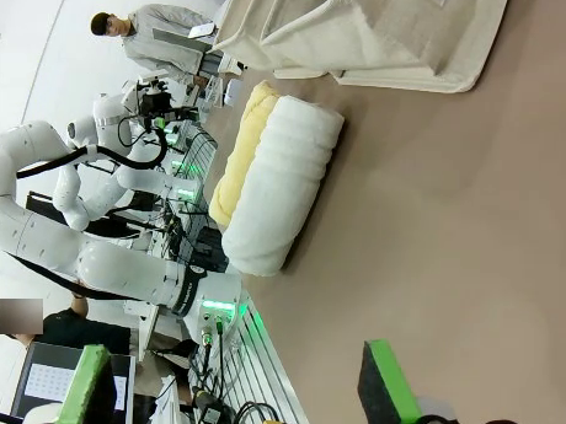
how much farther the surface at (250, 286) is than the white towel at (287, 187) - 0.139 m
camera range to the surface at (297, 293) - 0.491 m
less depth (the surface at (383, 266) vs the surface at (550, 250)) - the surface at (550, 250)
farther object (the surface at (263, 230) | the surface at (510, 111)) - the surface at (263, 230)
